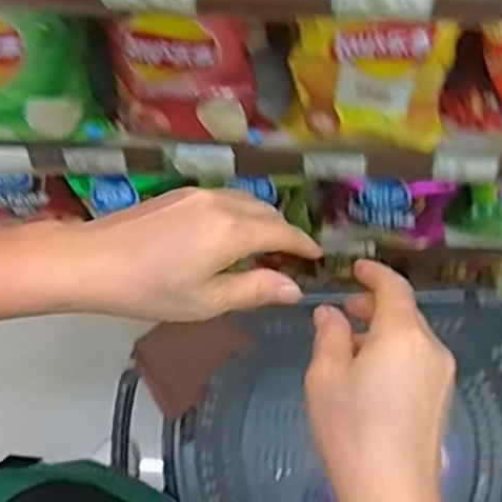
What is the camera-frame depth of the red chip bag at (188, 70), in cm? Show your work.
Edges: (108, 44), (263, 44)
Actual size across the line of sight ≈ 14.0 cm
Size in pixels = 263 - 108 = 155 px
Focal length ≈ 730 px
Distance from the camera = focal length × actual size / size in pixels = 730 × 14.0 / 155 = 65.9 cm
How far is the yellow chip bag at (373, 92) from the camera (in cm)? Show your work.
Edges: (287, 61), (454, 61)
Actual size across the line of sight ≈ 14.9 cm
Size in pixels = 454 - 287 = 167 px
Distance from the camera = focal length × actual size / size in pixels = 730 × 14.9 / 167 = 65.1 cm
